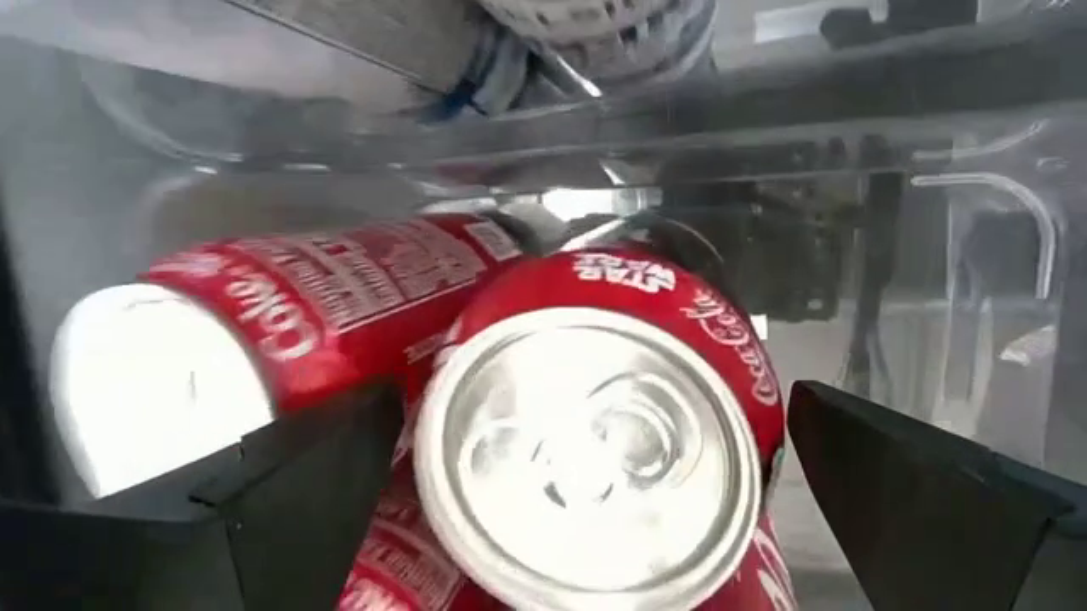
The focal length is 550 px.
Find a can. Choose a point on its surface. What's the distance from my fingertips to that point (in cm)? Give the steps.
Where the fingertips would meet: at (599, 407), depth ~ 11.0 cm
Can: at (602, 426), depth ~ 8.8 cm
Ahead = object depth - fingertip depth = 8.8 - 11.0 = -2.2 cm
Right of the fingertips ~ -0.2 cm
Down from the fingertips ~ -0.1 cm
Straight-line distance = sqrt(ahead**2 + right**2 + down**2) = sqrt((-2.2)**2 + (-0.2)**2 + (-0.1)**2) = 2.2 cm
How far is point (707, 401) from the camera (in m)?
0.086
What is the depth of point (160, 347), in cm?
9.6
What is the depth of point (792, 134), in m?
0.180
